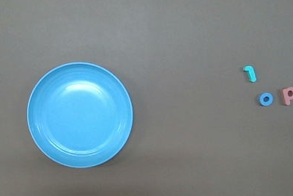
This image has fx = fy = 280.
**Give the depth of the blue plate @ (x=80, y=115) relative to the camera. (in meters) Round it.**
In this image, the depth of the blue plate @ (x=80, y=115) is roughly 0.55 meters.

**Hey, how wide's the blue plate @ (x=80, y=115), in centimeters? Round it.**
The breadth of the blue plate @ (x=80, y=115) is about 20 centimeters.

